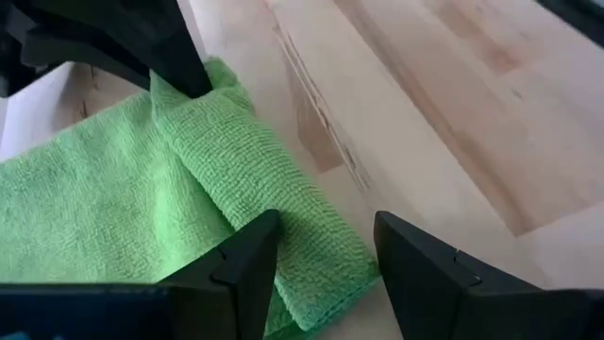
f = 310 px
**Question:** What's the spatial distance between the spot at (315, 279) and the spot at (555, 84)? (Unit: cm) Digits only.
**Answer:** 14.1

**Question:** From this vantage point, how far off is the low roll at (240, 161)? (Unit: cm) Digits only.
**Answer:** 11.8

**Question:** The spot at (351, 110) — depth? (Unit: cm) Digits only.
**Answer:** 15.1

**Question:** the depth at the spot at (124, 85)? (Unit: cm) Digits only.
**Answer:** 18.8

